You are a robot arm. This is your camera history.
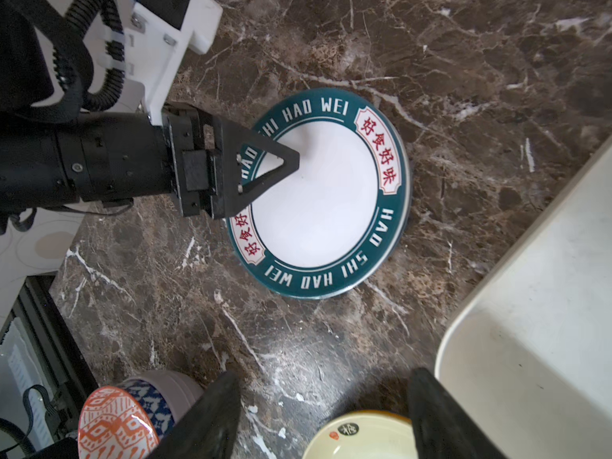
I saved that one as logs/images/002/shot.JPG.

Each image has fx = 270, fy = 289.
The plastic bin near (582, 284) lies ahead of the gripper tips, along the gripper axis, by 9cm.
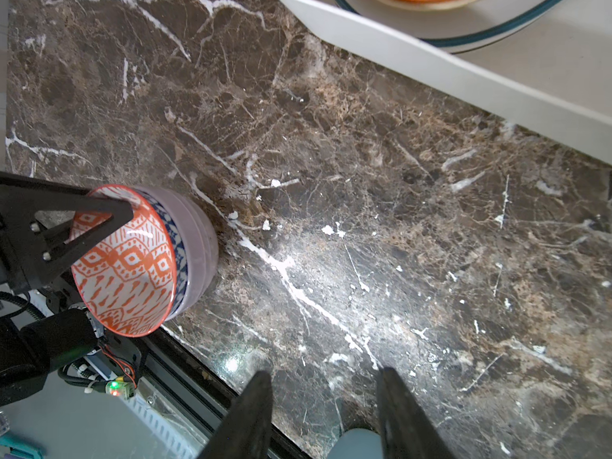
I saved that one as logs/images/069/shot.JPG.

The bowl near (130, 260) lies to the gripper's left.
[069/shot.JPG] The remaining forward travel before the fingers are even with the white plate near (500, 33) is 11cm.
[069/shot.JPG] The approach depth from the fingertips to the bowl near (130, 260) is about 17cm.
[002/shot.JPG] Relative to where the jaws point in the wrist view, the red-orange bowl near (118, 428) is 21cm down.
